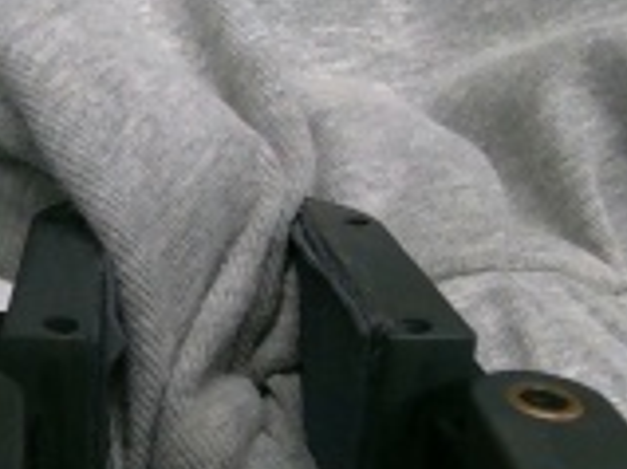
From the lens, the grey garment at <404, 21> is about 15 cm away.
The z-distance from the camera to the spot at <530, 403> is 8 cm.
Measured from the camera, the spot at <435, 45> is 15 cm away.
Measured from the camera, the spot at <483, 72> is 15 cm away.
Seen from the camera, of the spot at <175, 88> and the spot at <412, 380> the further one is the spot at <175, 88>.
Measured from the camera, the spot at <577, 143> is 14 cm away.
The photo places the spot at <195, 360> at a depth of 10 cm.
